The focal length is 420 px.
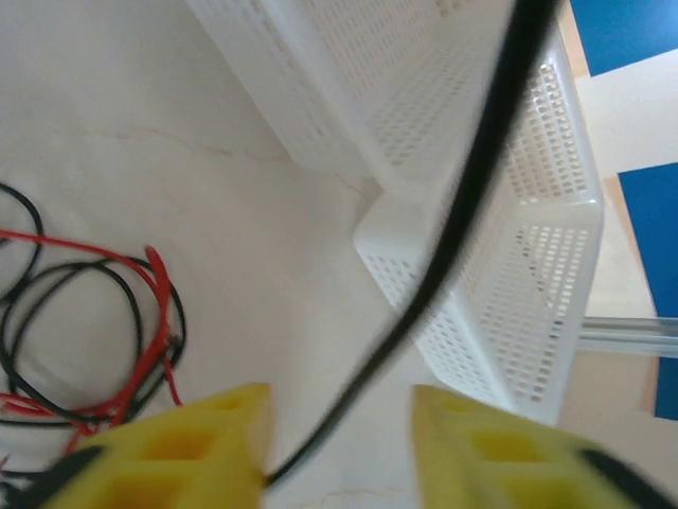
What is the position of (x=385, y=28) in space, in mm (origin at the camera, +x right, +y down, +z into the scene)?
(45, -214, 391)

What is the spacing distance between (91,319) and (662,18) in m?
0.527

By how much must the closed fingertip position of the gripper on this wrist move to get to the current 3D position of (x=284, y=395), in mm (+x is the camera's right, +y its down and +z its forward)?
(-38, 66, 200)

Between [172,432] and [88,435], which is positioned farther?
[88,435]

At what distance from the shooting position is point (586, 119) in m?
0.476

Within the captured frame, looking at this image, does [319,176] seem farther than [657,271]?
No

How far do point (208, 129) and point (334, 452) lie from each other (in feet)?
0.830

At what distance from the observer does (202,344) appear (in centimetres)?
25.5

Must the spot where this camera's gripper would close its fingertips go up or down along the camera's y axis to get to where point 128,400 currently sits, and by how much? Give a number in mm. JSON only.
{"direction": "down", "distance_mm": 41}

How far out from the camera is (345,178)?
0.350 metres

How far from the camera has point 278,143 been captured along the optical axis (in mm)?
305

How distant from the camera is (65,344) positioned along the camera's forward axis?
206 millimetres

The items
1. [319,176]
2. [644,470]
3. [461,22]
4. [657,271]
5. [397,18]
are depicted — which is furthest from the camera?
[657,271]

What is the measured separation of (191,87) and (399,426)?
323mm

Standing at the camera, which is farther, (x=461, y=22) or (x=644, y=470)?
(x=644, y=470)

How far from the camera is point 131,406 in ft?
0.708

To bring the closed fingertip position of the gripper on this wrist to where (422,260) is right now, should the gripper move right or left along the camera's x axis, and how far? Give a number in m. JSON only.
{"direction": "right", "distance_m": 0.053}

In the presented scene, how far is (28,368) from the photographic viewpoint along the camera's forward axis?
7.67 inches

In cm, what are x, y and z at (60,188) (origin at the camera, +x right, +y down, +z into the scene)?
(-14.0, -3.4, 20.9)

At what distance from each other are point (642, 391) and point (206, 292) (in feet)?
2.028

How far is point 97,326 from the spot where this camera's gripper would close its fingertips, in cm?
17.6

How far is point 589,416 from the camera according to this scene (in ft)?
1.917

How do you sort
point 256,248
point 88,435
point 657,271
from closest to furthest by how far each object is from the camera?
1. point 88,435
2. point 256,248
3. point 657,271

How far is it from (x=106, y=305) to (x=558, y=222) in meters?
0.517

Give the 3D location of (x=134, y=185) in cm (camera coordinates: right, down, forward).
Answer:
(-11.5, -3.9, 23.4)

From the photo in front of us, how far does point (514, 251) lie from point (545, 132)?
0.147 meters

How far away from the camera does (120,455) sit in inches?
2.45
